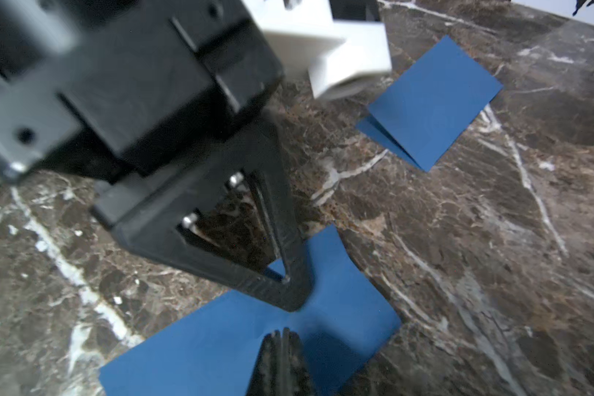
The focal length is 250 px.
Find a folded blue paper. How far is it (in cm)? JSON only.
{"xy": [431, 105], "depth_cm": 18.1}
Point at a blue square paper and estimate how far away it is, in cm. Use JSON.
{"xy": [203, 356], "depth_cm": 11.0}
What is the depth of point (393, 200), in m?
0.156
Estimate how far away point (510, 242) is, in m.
0.138
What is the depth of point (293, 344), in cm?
8.3
